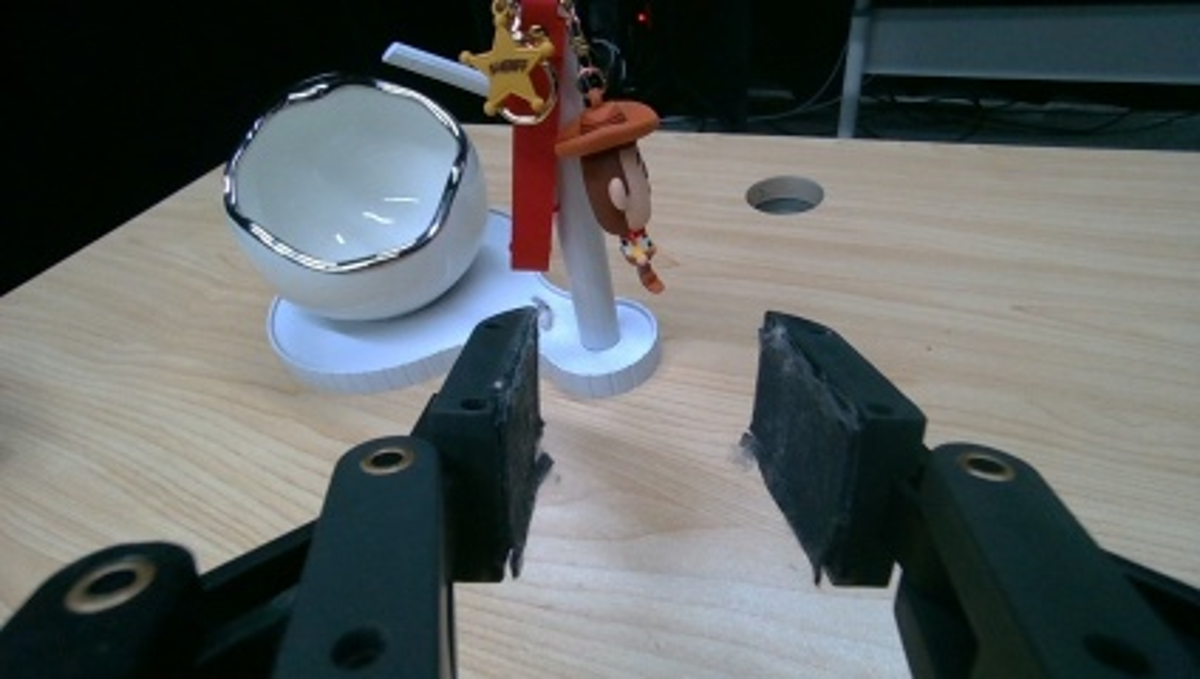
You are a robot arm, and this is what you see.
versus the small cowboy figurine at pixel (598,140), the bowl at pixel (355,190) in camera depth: farther
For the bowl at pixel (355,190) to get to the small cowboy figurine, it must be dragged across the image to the right.
